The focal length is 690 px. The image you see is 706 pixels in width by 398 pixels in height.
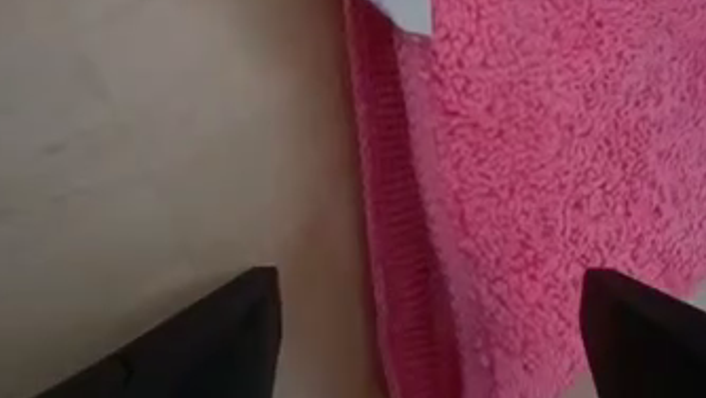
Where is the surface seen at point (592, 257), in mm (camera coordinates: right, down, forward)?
(53, 13, 150)

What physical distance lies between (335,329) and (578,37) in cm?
8.5

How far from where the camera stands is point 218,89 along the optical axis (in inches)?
3.97

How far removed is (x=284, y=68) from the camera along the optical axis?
108mm

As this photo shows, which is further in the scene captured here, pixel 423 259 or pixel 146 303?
pixel 423 259

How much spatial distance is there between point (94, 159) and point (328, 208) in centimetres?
4.0

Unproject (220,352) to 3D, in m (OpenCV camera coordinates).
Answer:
(-0.015, 0.017, 0.079)

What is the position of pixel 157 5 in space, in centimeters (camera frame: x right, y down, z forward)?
(-2.7, -2.7, 9.5)

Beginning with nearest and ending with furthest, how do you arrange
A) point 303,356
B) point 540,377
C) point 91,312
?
point 91,312 < point 303,356 < point 540,377

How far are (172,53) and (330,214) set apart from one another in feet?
0.121

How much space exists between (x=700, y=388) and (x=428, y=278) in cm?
5.2

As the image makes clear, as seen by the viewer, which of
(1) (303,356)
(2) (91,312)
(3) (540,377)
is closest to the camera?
(2) (91,312)

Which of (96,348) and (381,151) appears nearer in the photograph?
(96,348)

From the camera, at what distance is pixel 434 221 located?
11.6cm

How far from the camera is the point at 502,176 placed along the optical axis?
0.130m

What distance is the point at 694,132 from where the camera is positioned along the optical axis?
0.188 metres

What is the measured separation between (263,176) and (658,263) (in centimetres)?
11.5

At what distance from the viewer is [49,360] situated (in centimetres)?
8.6

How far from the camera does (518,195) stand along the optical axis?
0.437 feet

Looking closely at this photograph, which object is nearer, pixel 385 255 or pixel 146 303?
pixel 146 303

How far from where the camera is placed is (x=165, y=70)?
0.095 metres

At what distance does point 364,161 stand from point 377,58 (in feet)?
0.058

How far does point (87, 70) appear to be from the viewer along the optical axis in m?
0.088
